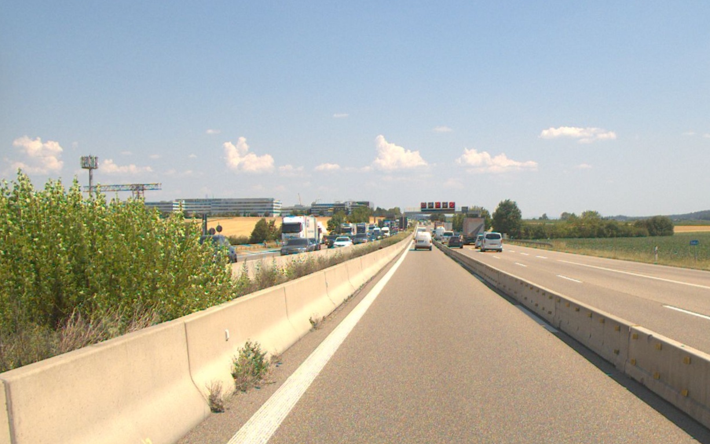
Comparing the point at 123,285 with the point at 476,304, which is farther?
the point at 476,304

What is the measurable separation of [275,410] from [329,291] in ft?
39.4

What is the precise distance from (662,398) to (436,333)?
6.75 meters

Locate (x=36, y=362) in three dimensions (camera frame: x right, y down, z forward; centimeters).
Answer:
(-199, 84, 607)

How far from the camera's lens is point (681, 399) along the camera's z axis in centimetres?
844

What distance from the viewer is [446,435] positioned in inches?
288

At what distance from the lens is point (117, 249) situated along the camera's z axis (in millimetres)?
9283

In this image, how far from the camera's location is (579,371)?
1085cm

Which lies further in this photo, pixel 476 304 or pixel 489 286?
pixel 489 286

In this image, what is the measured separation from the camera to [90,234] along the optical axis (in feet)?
30.0

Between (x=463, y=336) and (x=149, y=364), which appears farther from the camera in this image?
(x=463, y=336)

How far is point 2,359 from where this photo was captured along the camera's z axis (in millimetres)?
6183

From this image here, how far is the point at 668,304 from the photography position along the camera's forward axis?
22273mm

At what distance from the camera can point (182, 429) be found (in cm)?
720

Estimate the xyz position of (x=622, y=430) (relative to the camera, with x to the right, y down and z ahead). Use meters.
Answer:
(2.16, 1.61, 7.39)

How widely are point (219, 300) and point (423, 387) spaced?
2408 millimetres

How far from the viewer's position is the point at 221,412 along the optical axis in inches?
326

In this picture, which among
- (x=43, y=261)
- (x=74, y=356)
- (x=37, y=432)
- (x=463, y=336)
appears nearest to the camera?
(x=37, y=432)

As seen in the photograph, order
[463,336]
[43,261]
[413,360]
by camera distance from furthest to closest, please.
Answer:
[463,336] → [413,360] → [43,261]

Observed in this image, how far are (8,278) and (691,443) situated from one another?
6164 millimetres

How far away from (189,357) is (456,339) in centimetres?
681

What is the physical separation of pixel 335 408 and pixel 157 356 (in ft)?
6.35

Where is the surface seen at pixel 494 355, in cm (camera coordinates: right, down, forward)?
(186, 169, 1232)
